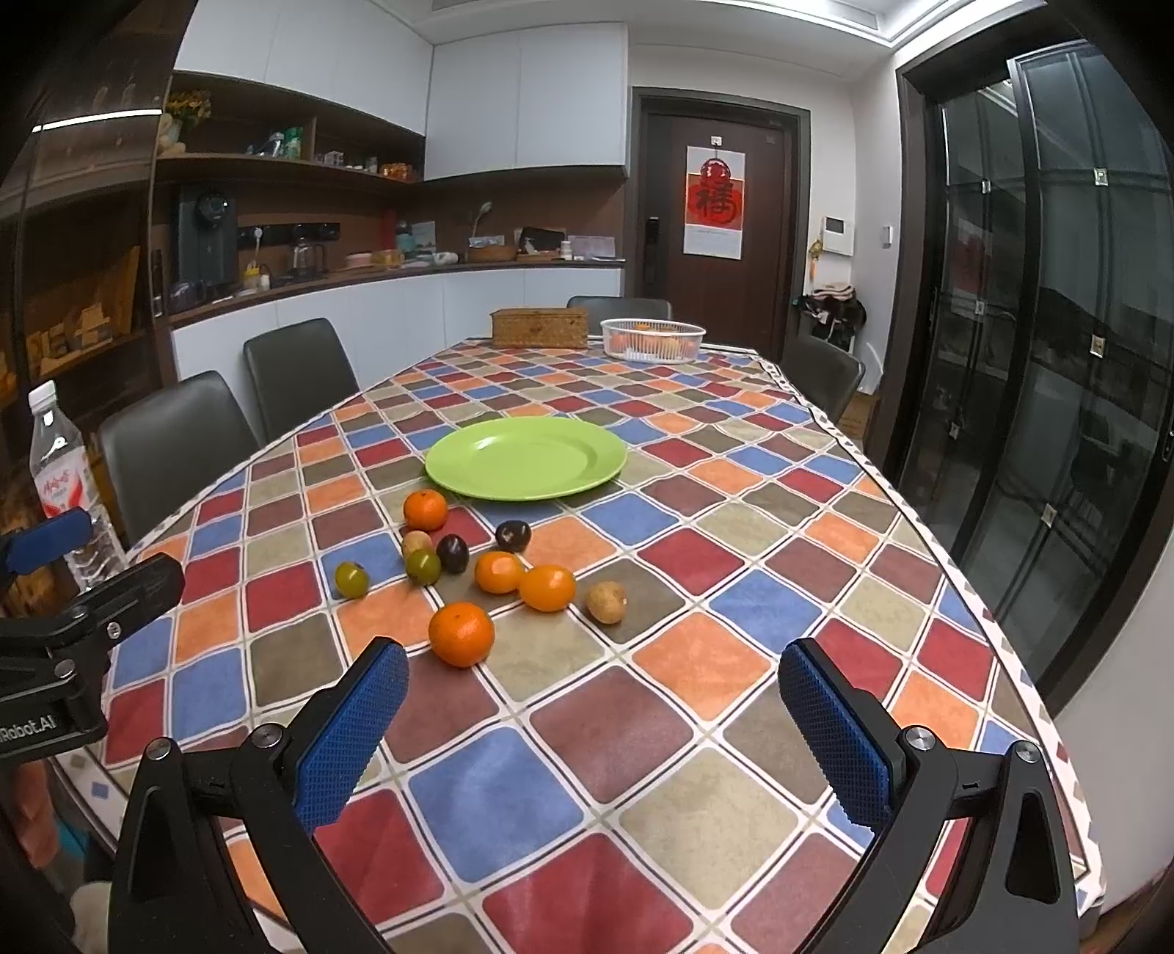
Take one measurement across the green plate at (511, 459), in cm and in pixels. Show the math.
Physical size: about 21.6 cm
Opposite edges: (425, 459), (624, 459)
Size in the image = 624 - 425 = 199 px
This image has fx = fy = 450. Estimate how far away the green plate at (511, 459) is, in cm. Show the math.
Depth = focal length * physical size / size in the image = 450 * 21.6 / 199 = 48.8 cm
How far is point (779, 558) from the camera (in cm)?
36.0
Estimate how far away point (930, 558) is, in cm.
35.5
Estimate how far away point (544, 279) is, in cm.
197.8
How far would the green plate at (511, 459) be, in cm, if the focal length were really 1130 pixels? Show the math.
Depth = focal length * physical size / size in the image = 1130 * 21.6 / 199 = 122.7 cm
